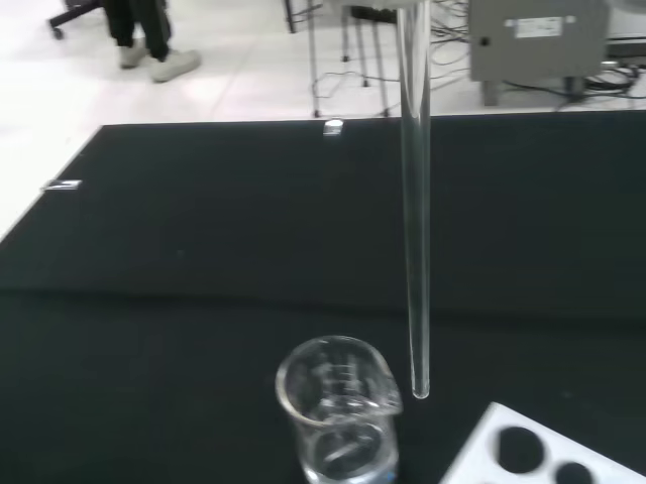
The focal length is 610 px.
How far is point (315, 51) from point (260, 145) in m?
2.276

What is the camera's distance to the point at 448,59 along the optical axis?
2.750 metres

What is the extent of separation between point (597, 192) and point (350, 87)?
2.059 m

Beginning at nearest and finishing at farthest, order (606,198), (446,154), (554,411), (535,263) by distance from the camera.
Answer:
(554,411), (535,263), (606,198), (446,154)

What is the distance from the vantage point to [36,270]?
65.1 centimetres

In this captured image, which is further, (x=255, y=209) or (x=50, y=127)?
(x=50, y=127)

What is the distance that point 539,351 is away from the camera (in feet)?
1.624

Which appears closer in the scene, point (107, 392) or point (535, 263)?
point (107, 392)

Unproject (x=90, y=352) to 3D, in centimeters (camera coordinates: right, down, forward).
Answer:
(-20.9, 9.7, 55.1)

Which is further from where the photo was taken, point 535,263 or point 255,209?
point 255,209

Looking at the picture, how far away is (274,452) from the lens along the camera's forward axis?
45.2 centimetres

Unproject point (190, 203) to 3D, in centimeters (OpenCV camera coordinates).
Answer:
(-15.7, -4.6, 71.5)

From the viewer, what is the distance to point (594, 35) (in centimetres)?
210.1

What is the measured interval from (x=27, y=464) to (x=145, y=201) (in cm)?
33.9

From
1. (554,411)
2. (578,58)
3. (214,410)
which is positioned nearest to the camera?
(554,411)

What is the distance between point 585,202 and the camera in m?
0.633

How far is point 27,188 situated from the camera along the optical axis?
2.254 m

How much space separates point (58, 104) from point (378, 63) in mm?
1441

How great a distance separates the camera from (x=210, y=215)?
692 millimetres

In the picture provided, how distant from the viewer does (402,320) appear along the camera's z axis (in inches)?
21.12

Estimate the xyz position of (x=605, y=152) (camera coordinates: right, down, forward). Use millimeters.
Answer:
(312, -101, 697)

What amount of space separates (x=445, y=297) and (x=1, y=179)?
2.225 meters

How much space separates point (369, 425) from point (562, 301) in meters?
0.237
